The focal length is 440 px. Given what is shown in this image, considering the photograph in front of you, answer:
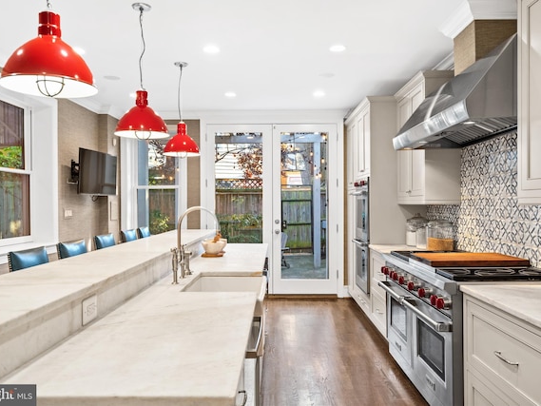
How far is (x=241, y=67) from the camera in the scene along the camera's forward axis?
4069mm

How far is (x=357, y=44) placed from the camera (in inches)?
137

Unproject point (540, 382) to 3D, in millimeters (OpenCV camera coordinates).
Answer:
(1010, 672, 1628)

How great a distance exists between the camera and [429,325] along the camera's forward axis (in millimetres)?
2534

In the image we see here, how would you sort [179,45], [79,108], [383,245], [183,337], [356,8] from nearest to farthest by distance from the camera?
[183,337], [356,8], [179,45], [383,245], [79,108]

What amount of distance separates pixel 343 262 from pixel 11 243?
3929 mm

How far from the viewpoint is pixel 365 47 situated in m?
3.55

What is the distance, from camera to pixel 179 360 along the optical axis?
113 cm

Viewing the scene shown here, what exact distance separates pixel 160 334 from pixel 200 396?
0.46m

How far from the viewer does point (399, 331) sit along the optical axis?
3.26m

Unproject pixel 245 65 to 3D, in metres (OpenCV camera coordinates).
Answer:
(-0.23, -1.26, 4.01)

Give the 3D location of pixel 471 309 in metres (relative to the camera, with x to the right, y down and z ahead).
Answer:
(1.01, 0.54, 2.20)

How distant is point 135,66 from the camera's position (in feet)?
13.3

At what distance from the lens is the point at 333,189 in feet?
19.6

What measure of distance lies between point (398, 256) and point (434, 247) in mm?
636

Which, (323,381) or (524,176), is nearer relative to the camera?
(524,176)

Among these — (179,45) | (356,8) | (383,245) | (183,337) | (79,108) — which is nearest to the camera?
(183,337)

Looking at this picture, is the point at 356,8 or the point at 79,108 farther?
the point at 79,108

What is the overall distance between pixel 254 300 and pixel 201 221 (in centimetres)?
432

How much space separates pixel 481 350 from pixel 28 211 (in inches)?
173

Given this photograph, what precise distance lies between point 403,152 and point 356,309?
206 cm

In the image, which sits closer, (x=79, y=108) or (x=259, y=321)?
(x=259, y=321)

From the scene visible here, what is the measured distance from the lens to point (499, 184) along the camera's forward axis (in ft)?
9.94
